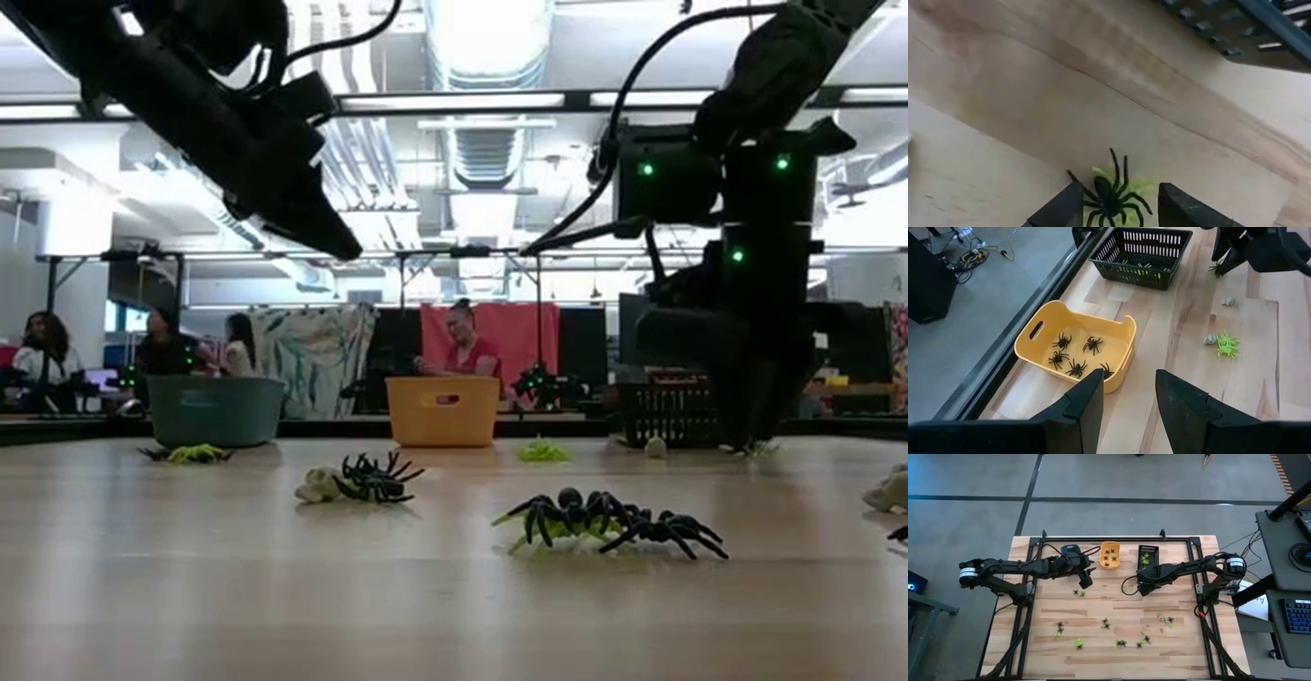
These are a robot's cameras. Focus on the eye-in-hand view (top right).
The arm brings its fingertips to the black spider at (1111, 206) by translating the gripper 0.5 cm left, 0.7 cm down and 0.5 cm forward.
